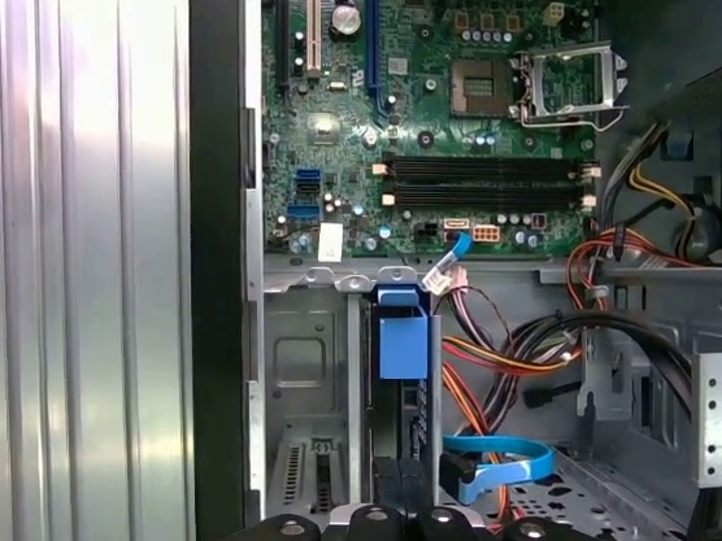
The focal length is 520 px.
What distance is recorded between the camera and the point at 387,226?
1.185ft

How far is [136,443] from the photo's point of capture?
36.6cm

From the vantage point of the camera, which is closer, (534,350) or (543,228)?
(534,350)

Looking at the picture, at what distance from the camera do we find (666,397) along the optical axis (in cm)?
36.4

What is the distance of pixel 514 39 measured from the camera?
37.2cm

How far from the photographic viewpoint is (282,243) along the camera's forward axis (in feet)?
1.16

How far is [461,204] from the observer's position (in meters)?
0.36

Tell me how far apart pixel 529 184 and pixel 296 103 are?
0.17 m

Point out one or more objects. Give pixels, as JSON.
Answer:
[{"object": "blue cable", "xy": [540, 461]}]

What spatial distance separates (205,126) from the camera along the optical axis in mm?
198

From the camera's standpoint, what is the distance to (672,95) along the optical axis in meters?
0.31

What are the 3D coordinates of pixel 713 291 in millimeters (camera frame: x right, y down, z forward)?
(181, 11, 260)

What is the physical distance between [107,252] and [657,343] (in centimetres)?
36.2

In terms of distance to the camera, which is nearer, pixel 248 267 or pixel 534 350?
pixel 248 267

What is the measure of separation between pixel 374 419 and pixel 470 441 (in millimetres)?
71

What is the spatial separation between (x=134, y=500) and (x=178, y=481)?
34mm

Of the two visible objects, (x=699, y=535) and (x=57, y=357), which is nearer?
(x=699, y=535)

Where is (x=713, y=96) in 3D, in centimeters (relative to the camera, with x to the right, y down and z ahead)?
(21.5, -10.6, 31.2)
